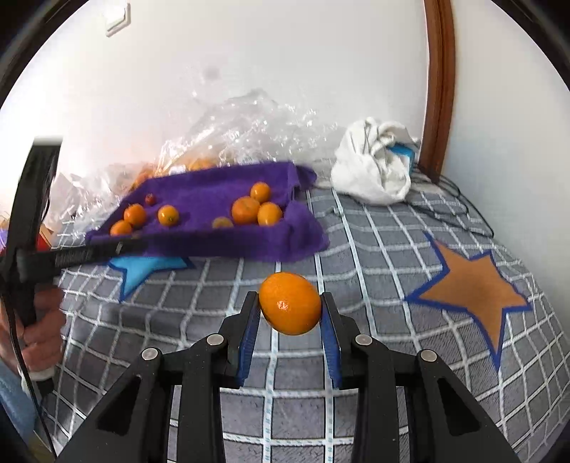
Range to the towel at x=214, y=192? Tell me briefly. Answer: Estimated at 38.5 cm.
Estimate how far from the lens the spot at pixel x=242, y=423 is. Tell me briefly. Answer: Approximately 11.5 cm.
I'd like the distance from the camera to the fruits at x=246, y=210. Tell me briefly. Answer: It's 28.1 cm away.
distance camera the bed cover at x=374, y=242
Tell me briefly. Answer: 25.3 cm or so.
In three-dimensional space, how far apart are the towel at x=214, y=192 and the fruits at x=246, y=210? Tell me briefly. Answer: That's roughly 14.2 cm.
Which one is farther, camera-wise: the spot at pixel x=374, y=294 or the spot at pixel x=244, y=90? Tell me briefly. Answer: The spot at pixel x=244, y=90 is the more distant one.
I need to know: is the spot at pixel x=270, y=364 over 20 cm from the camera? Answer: Nope.
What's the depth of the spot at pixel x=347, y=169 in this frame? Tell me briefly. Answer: The depth is 32.3 cm.
